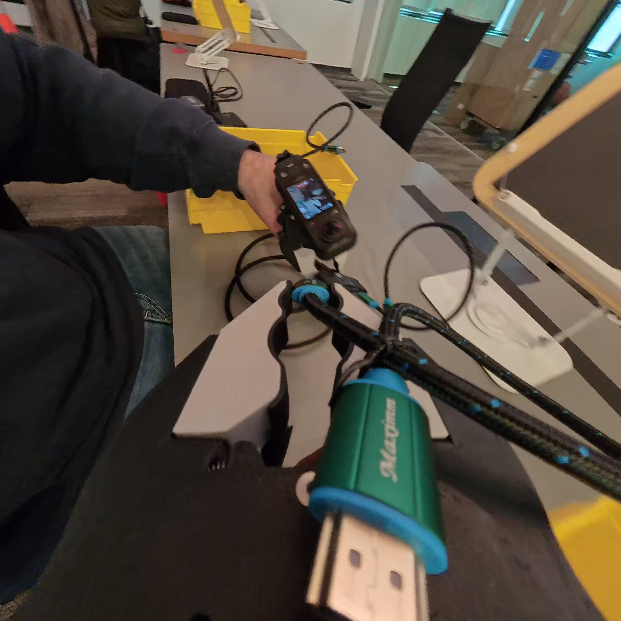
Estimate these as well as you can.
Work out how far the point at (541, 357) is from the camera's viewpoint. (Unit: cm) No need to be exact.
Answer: The depth is 41 cm.
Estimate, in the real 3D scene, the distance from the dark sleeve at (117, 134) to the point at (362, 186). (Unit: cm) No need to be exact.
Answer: It's about 54 cm.
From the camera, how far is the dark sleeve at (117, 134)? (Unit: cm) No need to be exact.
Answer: 28 cm, roughly.
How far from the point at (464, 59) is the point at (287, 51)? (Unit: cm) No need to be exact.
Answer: I get 103 cm.
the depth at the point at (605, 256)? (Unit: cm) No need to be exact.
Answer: Looks like 28 cm.
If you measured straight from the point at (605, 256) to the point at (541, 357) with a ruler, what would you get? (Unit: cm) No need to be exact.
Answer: Straight line: 19 cm.
